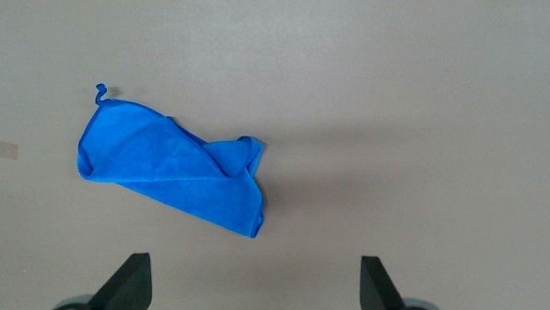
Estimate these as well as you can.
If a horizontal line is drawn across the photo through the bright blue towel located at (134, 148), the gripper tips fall below it.
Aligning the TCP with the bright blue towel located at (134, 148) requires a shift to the left.
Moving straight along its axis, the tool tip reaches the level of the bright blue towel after 0.358m.
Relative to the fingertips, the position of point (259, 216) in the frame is higher.
